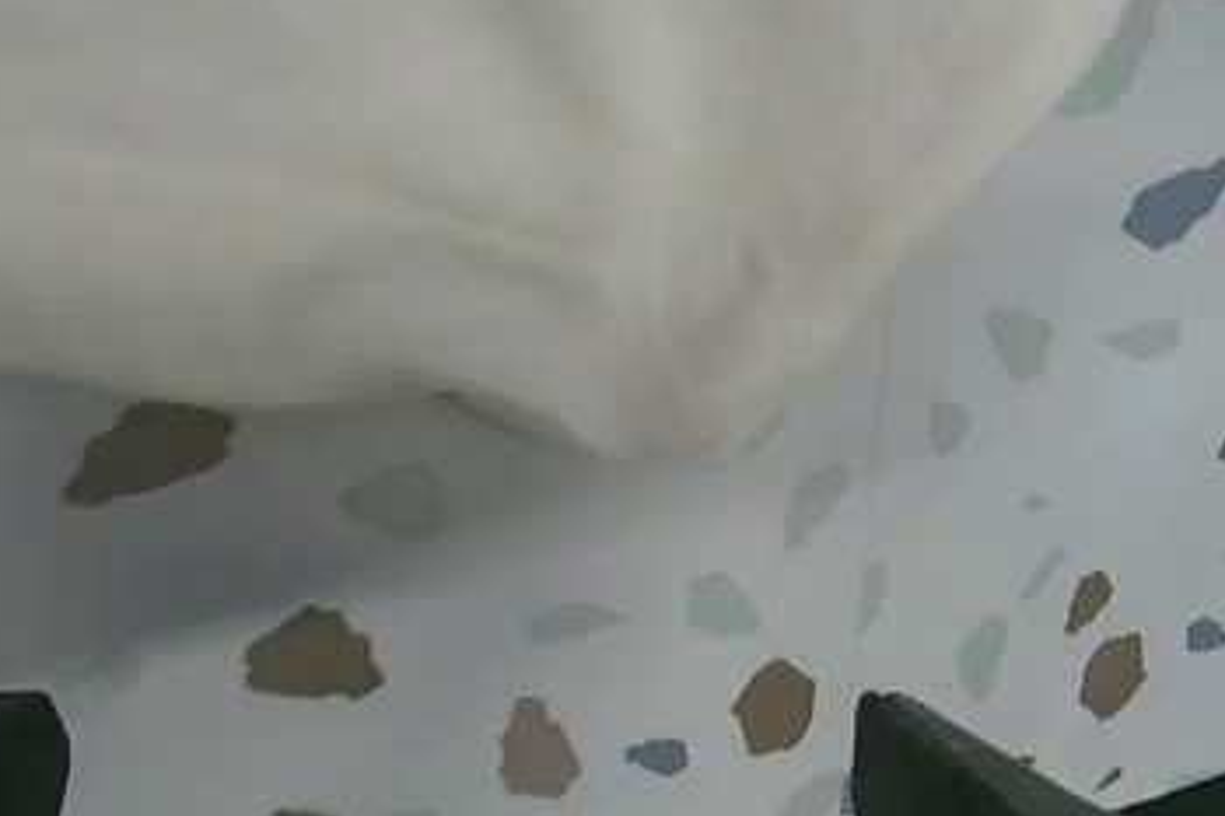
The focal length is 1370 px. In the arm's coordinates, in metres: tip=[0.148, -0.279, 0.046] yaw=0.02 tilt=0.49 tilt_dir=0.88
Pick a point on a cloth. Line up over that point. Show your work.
Cloth: at (516, 29)
Going straight down, the gripper lands at: (367, 561)
Error right in the picture ≈ 0.019 m
Error up in the picture ≈ 0.067 m
Picture right, in the arm's axes = (cos(yaw), sin(yaw)) = (cos(0.02), sin(0.02)) = (1.000, 0.020)
Picture up, in the arm's axes = (-sin(yaw), cos(yaw)) = (-0.020, 1.000)
Move = error right × picture right + error up × picture up = 0.019 × (1.000, 0.020) + 0.067 × (-0.020, 1.000) = (0.018, 0.067) m
Goal = tip + move = (0.148, -0.279) + (0.018, 0.067) = (0.166, -0.212) m
Distance to move = √(0.018² + 0.067²) = 0.069 m
Lined up before moving (within 0.02 m)? 0.069 ≥ 0.02, so no
